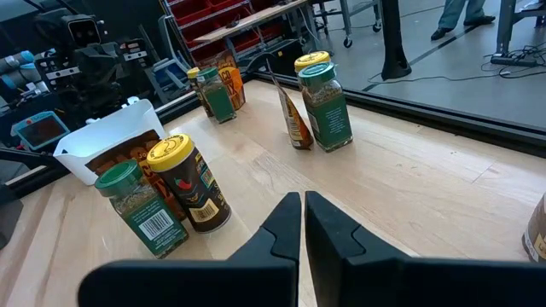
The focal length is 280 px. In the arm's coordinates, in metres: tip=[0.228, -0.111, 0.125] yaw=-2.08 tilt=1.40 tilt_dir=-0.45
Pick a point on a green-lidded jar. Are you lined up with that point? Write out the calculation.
Green-lidded jar: at (122, 184)
Going straight down, the gripper lands: below the picture
Gap right in the picture ≈ -0.175 m
Gap up in the picture ≈ 0.125 m
Picture right, in the arm's axes = (cos(yaw), sin(yaw)) = (cos(-2.08), sin(-2.08)) = (-0.487, -0.873)
Picture up, in the arm's axes = (-sin(yaw), cos(yaw)) = (0.873, -0.487)
Move = gap right × picture right + gap up × picture up = -0.175 × (-0.487, -0.873) + 0.125 × (0.873, -0.487) = (0.194, 0.092) m
New position = tip + move = (0.228, -0.111) + (0.194, 0.092) = (0.422, -0.019) m
Distance to move = √(0.194² + 0.092²) = 0.215 m
Lined up (within 0.02 m)? 0.215 ≥ 0.02, so no
